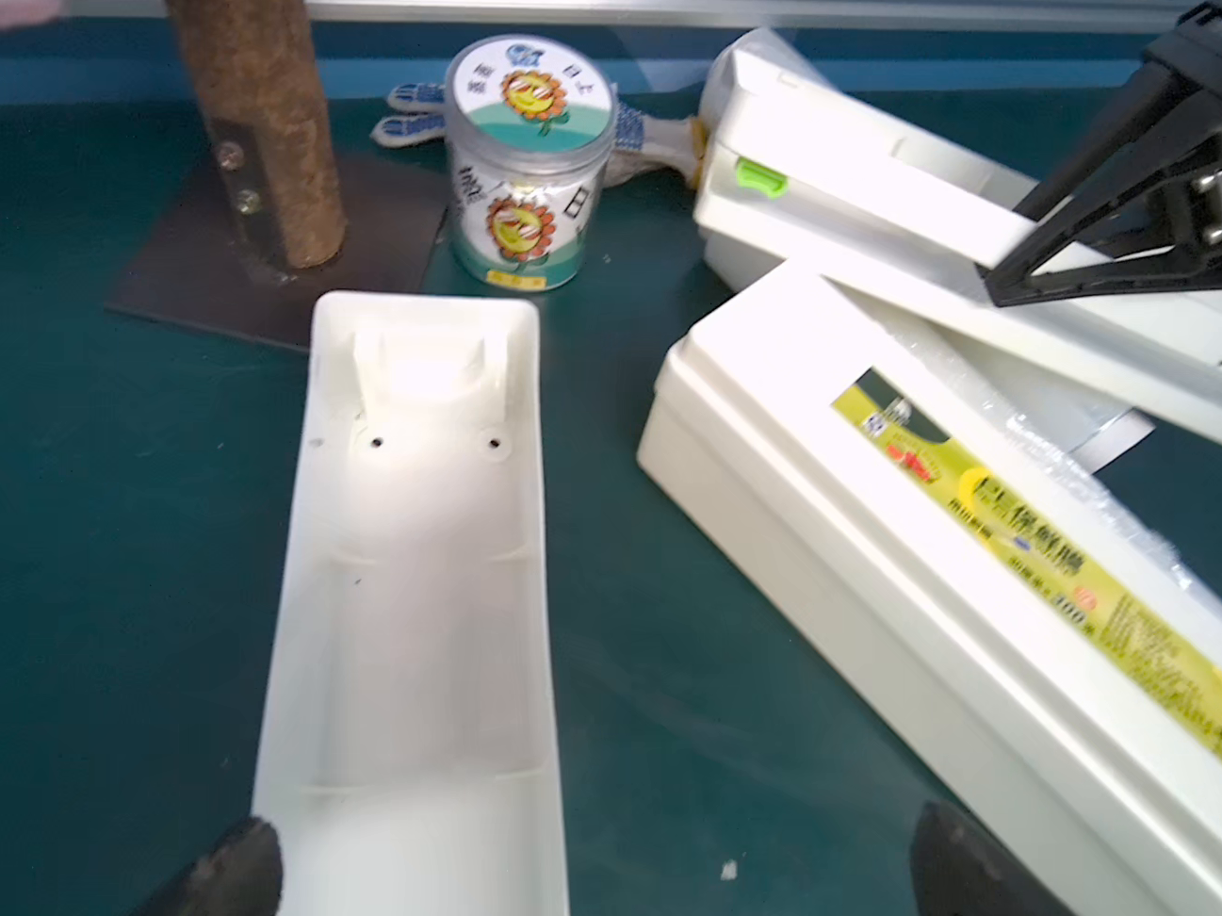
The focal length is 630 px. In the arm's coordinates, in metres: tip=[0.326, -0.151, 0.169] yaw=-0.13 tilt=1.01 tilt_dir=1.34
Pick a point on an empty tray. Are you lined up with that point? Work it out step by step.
Empty tray: pixel (422, 583)
Spot straight below the gripper: (525, 847)
Offset right in the image ≈ -0.048 m
Offset up in the image ≈ 0.090 m
Image right, in the arm's axes = (cos(yaw), sin(yaw)) = (cos(-0.13), sin(-0.13)) = (0.992, -0.130)
Image up, in the arm's axes = (-sin(yaw), cos(yaw)) = (0.130, 0.992)
Move = offset right * image right + offset up * image up = -0.048 * (0.992, -0.130) + 0.090 * (0.130, 0.992) = (-0.036, 0.096) m
Goal = tip + move = (0.326, -0.151) + (-0.036, 0.096) = (0.290, -0.055) m
Length of the move = sqrt((-0.036)^2 + 0.096^2) = 0.103 m
Lined up (within 0.02 m)? 0.103 >= 0.02, so no
